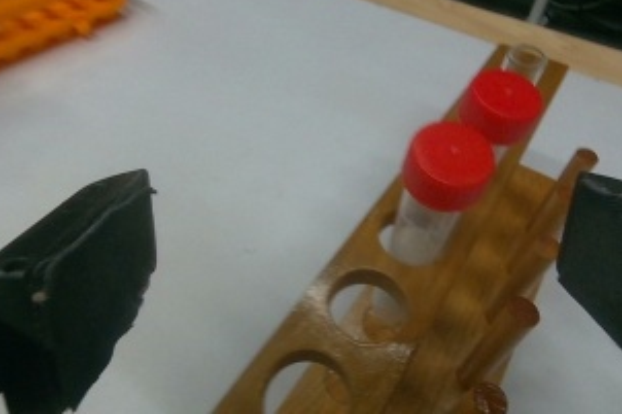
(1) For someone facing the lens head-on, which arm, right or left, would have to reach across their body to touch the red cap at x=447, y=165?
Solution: right
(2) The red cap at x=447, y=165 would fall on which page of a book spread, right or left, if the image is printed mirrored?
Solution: left
